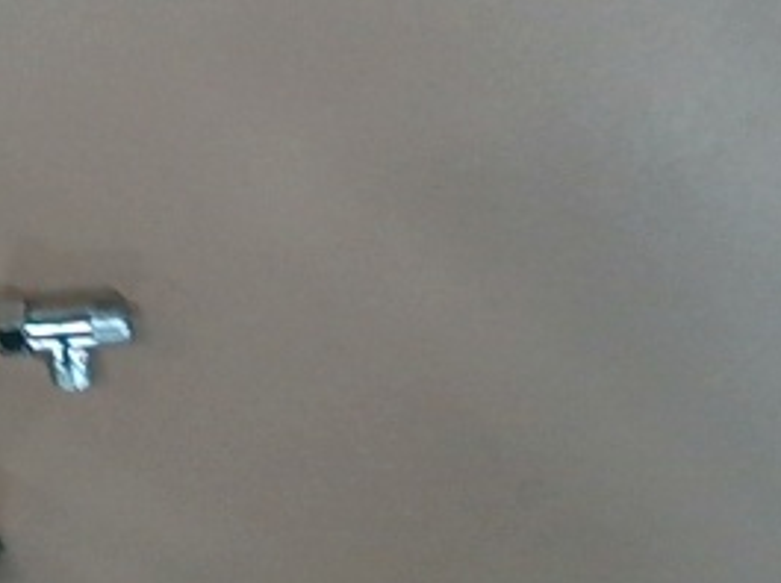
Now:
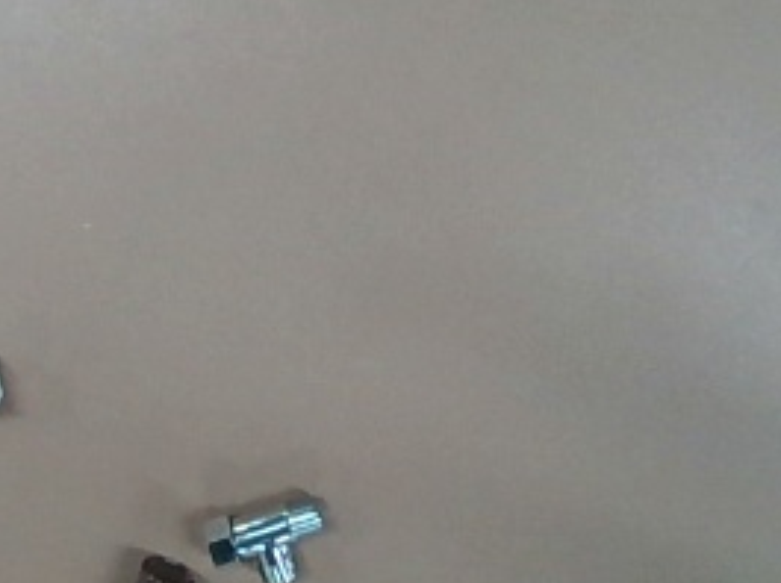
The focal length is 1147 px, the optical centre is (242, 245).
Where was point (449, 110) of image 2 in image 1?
out of view
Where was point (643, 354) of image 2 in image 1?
[533, 236]
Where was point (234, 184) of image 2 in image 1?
out of view
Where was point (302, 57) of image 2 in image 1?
out of view
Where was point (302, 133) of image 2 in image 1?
out of view
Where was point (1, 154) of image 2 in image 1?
out of view
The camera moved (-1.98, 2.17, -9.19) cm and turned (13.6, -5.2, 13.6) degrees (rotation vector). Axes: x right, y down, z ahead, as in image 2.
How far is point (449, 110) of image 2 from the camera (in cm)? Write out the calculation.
Match in image 1: out of view, so can't triangulate
Depth ~ 55.6 cm
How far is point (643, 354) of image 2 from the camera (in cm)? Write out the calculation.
Match in image 1: (533, 236)
Lens distortion: small
With the camera's turn undone = (533, 236) rotated by (-13.6, 5.2, -13.6) degrees = (675, 429)
Shift in y = 429 - 354 = 75 px
Pixels from centre = 429 - 245 = 184 px
Depth = (focal length * move down - pixels from centre * move ahead) / shift = (1147 * 2.17 - 184 * (-9.19)) / 75 = (2488.99 - (-1690.96)) / 75 = 4179.95 / 75 = 55.7 cm
